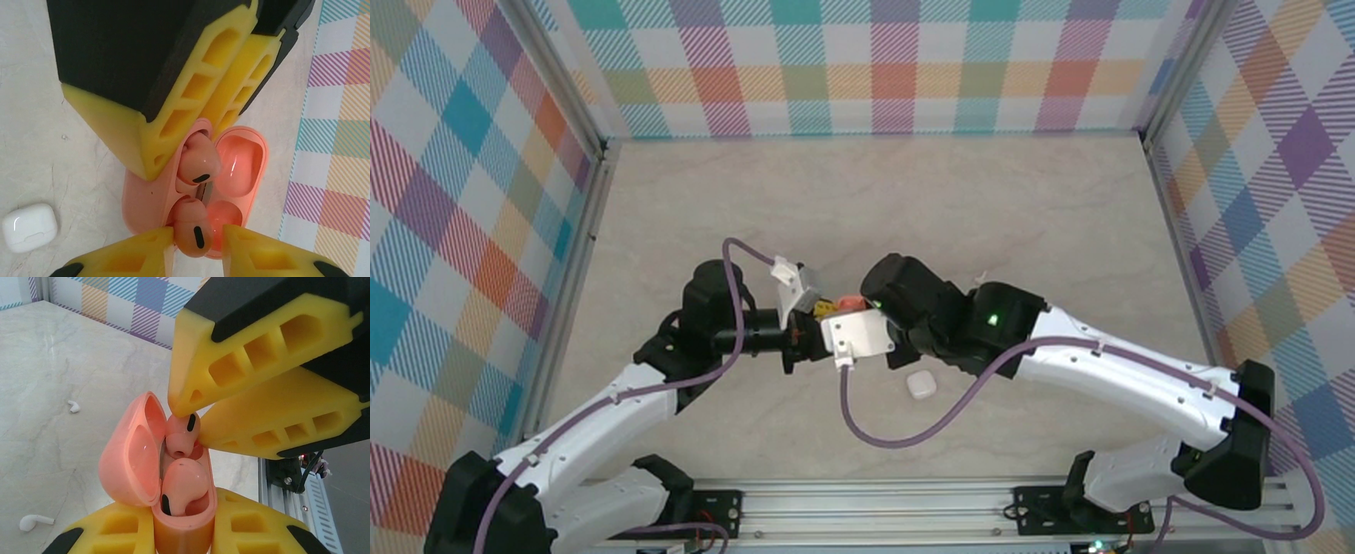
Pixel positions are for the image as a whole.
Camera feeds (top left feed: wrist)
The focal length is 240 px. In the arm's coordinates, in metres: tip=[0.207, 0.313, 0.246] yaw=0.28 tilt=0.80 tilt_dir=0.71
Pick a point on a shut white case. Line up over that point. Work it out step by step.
Shut white case: at (29, 227)
Spot straight below the gripper: (196, 237)
Offset right in the picture ≈ -0.030 m
Offset up in the picture ≈ -0.066 m (measured parallel to the ground, though from here the point appears above the landing spot)
Picture right, in the arm's axes = (cos(yaw), sin(yaw)) = (cos(0.28), sin(0.28)) = (0.961, 0.276)
Picture up, in the arm's axes = (-sin(yaw), cos(yaw)) = (-0.276, 0.961)
Move = offset right × picture right + offset up × picture up = -0.030 × (0.961, 0.276) + (-0.066) × (-0.276, 0.961) = (-0.011, -0.072) m
Goal = tip + move = (0.207, 0.313) + (-0.011, -0.072) = (0.196, 0.241) m
Length of the move = √((-0.011)² + (-0.072)²) = 0.073 m
Lined up before moving (within 0.02 m)? 0.073 ≥ 0.02, so no
